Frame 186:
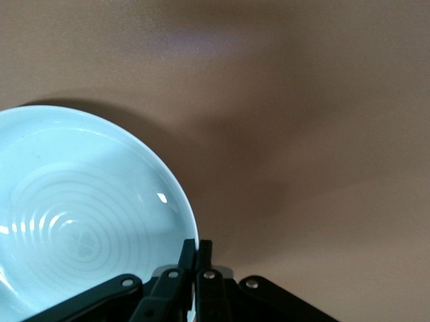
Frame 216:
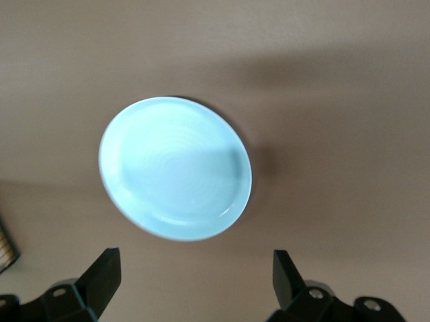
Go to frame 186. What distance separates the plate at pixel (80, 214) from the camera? Roughly 17.9cm from the viewpoint.
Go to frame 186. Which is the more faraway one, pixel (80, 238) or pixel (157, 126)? That would be pixel (80, 238).
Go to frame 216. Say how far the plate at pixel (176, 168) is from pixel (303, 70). It comes to 18.1cm.
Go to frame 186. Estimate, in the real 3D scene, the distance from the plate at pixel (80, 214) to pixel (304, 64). About 17.1cm.
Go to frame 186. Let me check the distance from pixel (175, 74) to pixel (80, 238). roughly 13.3cm
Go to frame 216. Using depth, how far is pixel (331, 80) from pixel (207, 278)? They're about 31.7cm apart.
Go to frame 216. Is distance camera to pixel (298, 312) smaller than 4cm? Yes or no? no
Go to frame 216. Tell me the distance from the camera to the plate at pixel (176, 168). The plate at pixel (176, 168) sits about 32.4cm away.
